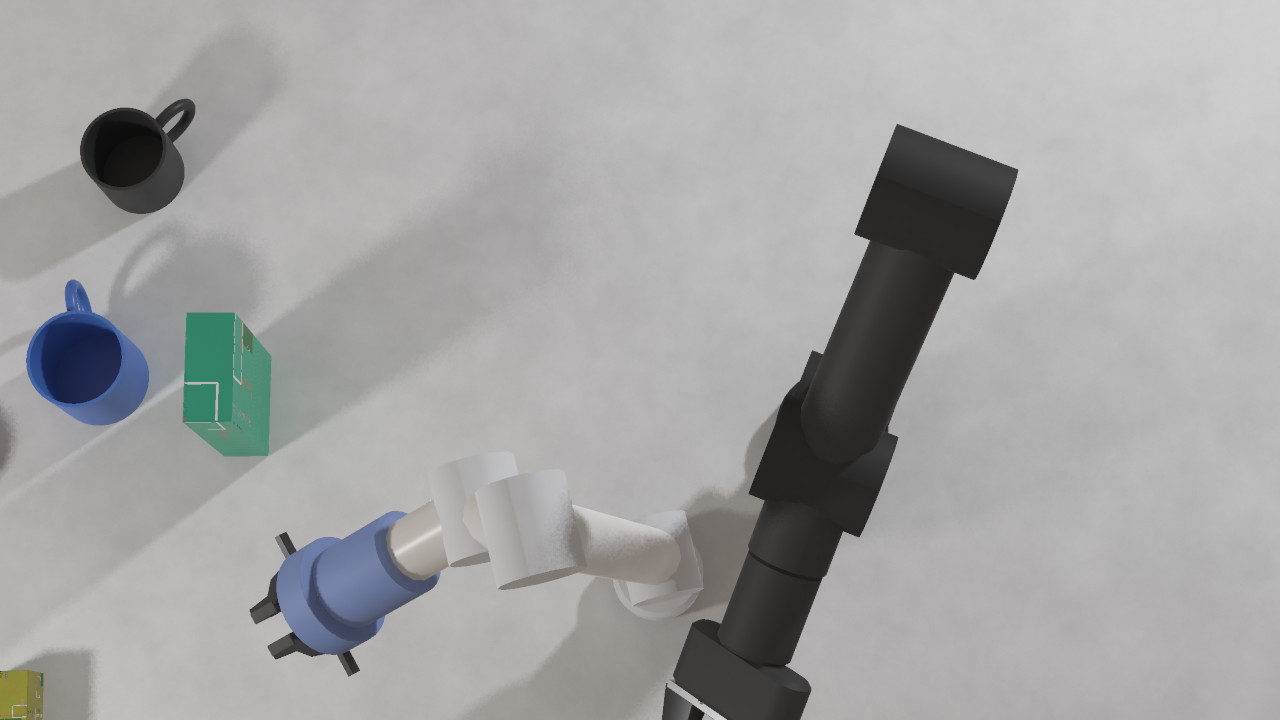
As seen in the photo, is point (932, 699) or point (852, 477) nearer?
point (852, 477)

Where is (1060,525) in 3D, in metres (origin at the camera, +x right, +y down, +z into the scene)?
(0.364, 0.143, 1.888)

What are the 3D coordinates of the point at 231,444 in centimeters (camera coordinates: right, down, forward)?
(-34.4, 7.1, 183.8)

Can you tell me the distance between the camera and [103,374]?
191.2cm

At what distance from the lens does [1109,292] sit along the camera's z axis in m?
1.93

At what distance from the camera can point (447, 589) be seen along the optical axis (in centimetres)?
187.8

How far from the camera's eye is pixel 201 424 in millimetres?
1742

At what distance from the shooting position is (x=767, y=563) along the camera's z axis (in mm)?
1453

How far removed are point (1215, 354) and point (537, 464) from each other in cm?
60.3

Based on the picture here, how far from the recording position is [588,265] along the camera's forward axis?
1935mm

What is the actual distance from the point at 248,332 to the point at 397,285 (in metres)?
0.17

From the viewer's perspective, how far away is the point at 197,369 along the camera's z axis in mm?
1738

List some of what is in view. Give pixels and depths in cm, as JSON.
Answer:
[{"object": "box", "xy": [226, 384], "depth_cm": 173.5}]

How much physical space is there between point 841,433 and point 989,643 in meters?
0.52

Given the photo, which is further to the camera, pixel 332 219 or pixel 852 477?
pixel 332 219

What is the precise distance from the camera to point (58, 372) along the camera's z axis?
191.2cm

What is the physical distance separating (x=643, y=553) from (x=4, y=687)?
23.07 inches
